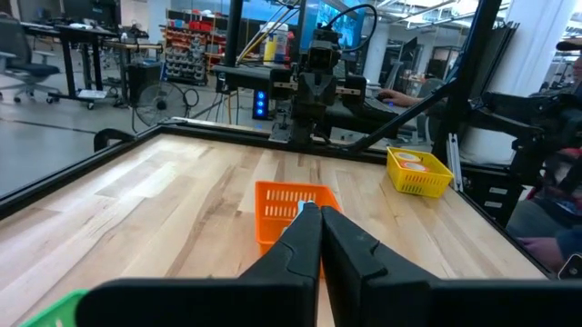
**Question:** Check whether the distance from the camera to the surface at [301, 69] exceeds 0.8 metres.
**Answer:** no

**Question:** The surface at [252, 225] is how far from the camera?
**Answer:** 0.458 metres

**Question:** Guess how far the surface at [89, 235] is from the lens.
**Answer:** 0.390 metres

